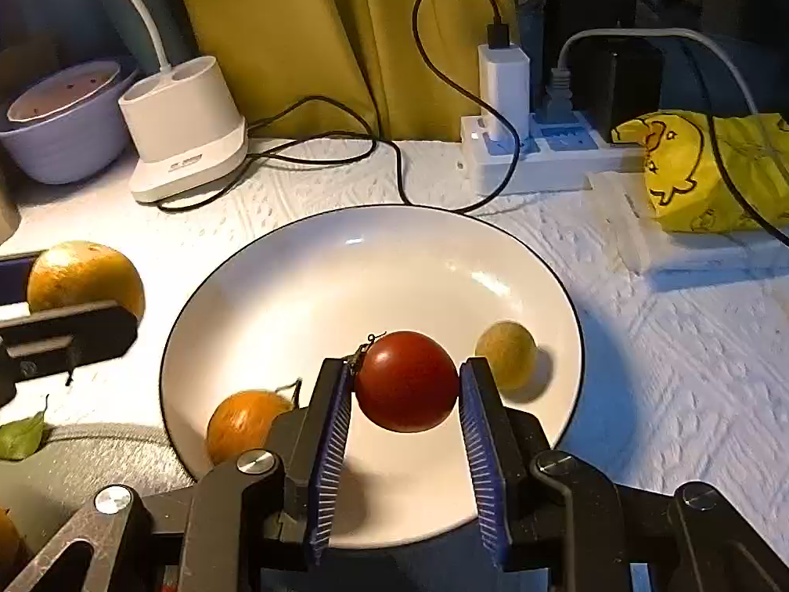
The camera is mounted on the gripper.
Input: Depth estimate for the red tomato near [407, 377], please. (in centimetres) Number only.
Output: 11.6
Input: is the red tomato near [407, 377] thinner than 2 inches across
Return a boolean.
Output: True
